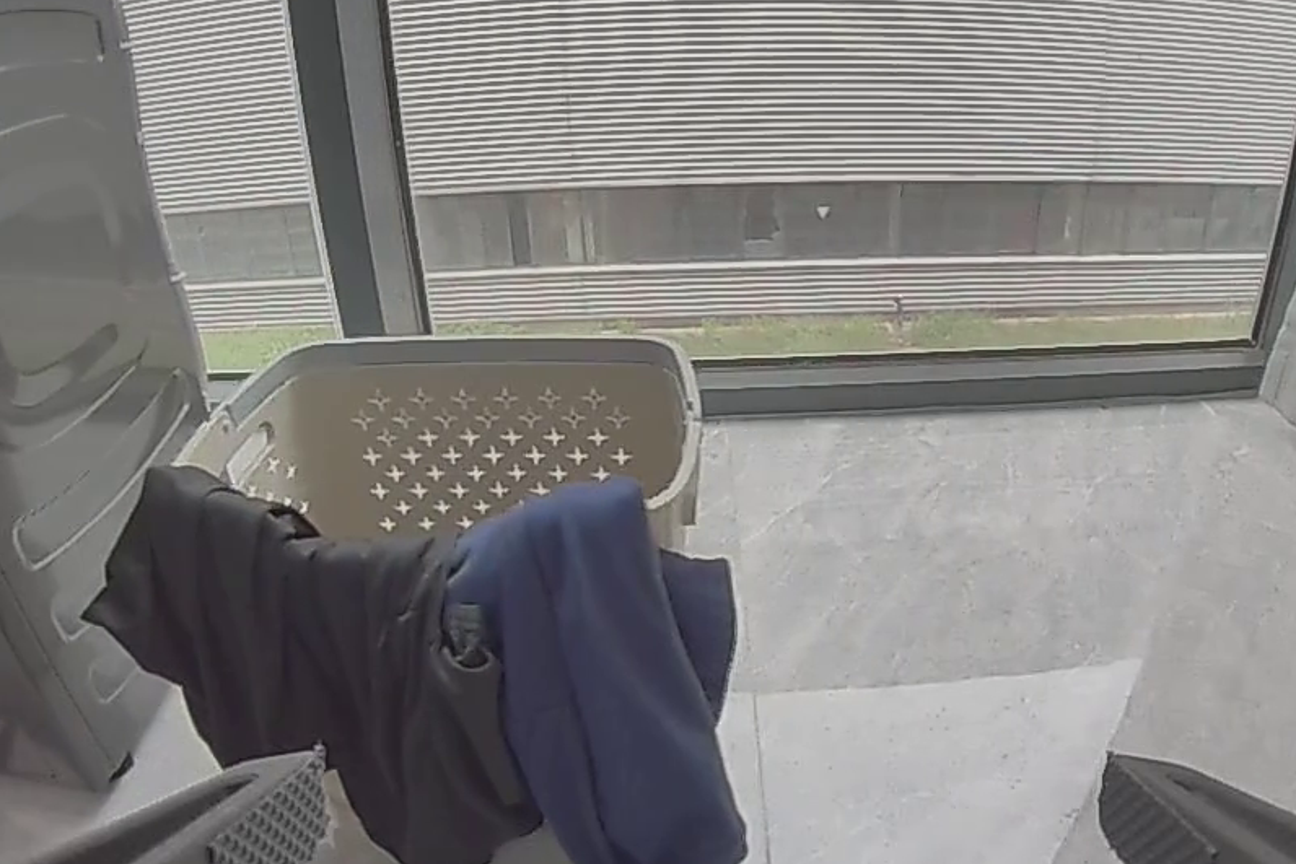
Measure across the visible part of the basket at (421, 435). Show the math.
Real size ≈ 40.8 cm
Edges: (200, 430), (698, 442)
Size in pixels = √((698 - 200)² + (442 - 430)²) = 498 px
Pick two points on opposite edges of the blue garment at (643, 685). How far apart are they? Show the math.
Real size ≈ 15.6 cm
Edges: (505, 738), (732, 652)
Size in pixels = √((732 - 505)² + (738 - 652)²) = 243 px
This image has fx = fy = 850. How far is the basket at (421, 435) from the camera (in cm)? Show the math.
Distance = focal length × real size / size in pixels = 850 × 40.8 / 498 = 69.6 cm
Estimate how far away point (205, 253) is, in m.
1.217
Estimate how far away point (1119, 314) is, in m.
1.324
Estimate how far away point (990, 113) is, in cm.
117.8
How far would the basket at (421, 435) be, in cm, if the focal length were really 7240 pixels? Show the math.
Distance = focal length × real size / size in pixels = 7240 × 40.8 / 498 = 593.2 cm
